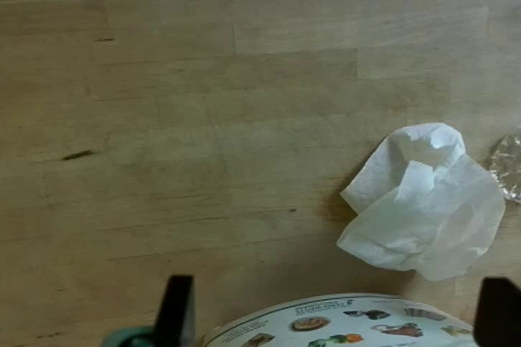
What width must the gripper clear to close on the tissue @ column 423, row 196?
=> 11.2cm
